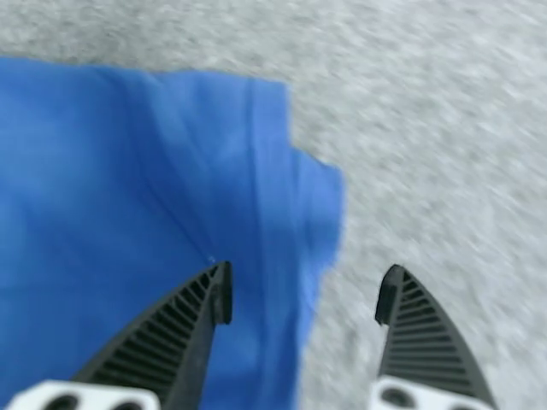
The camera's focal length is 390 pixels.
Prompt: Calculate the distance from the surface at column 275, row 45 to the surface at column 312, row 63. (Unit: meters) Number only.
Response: 0.02

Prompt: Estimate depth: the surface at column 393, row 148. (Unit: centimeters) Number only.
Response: 20

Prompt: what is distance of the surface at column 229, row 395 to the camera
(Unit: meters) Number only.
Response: 0.17

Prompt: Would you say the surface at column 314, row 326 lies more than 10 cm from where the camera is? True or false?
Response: true

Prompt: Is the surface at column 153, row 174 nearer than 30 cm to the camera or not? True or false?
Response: true

